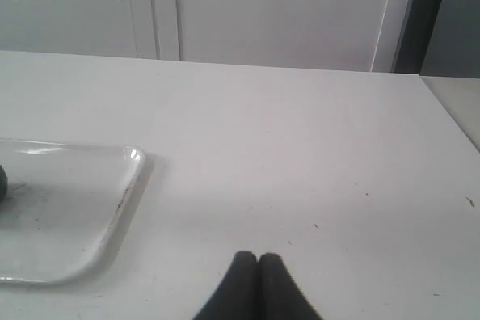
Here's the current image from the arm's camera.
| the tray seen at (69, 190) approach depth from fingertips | 26.6 cm |
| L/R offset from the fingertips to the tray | 18.2 cm to the left |
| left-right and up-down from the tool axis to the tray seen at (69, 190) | 18.2 cm to the left, 7.9 cm down |
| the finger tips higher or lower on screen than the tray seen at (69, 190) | lower |
